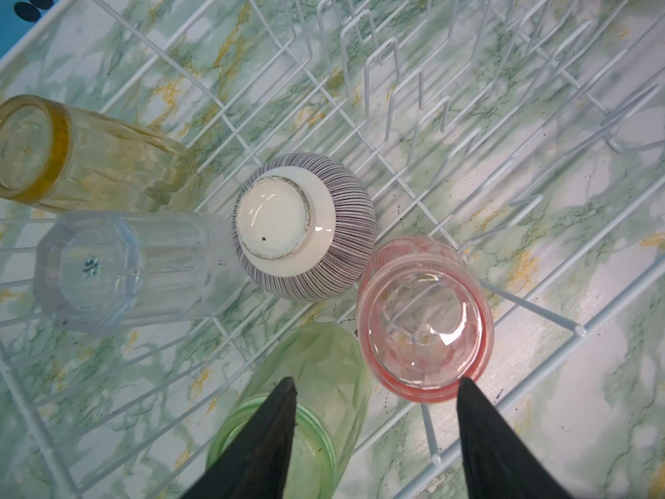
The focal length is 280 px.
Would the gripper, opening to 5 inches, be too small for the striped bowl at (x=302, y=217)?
No.
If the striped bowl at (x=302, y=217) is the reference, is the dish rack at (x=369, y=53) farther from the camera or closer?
Farther.
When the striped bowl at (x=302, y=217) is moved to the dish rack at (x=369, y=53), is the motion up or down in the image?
Up.
